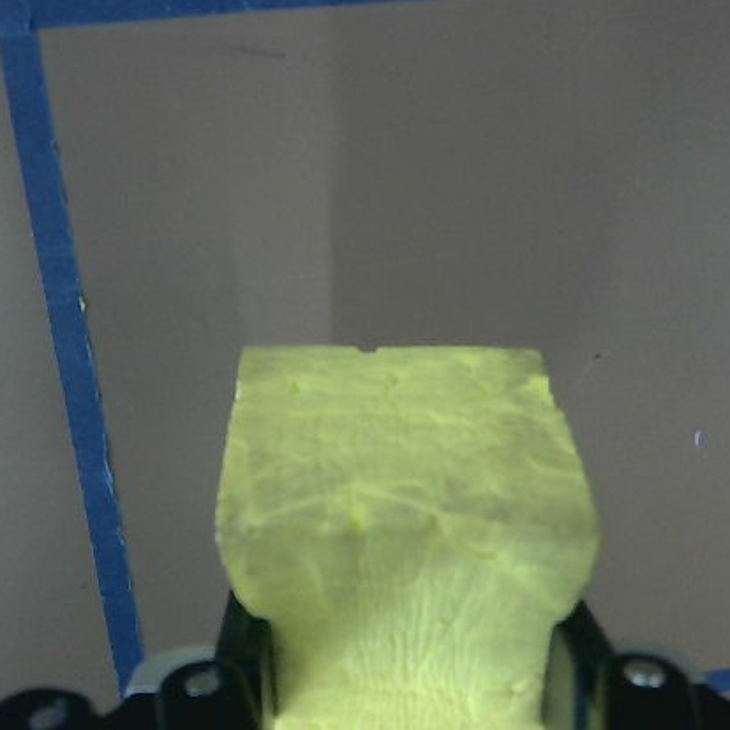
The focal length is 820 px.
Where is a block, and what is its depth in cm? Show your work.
Pixel: (402, 519)
Edge pixels: (216, 537), (600, 537)
Size in pixels = 600 − 216 = 384 px
Actual size ≈ 5.9 cm
Distance from the camera = focal length × actual size ÷ size in pixels = 820 × 5.9 ÷ 384 = 12.6 cm
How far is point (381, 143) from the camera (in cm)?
21.9
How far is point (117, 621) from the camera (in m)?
0.26
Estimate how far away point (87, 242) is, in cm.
22.0
